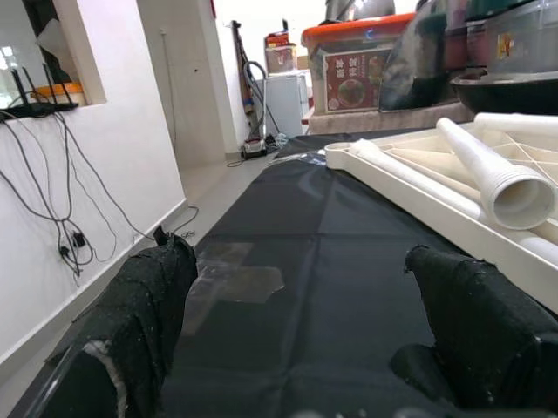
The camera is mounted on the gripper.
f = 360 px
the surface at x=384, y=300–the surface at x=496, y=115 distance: 0.491m
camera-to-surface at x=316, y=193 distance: 0.530m
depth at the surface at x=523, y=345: 0.062m
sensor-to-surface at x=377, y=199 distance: 0.488m
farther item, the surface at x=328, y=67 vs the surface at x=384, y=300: The surface at x=328, y=67
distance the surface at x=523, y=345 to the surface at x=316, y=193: 0.471m
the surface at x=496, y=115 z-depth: 0.610m
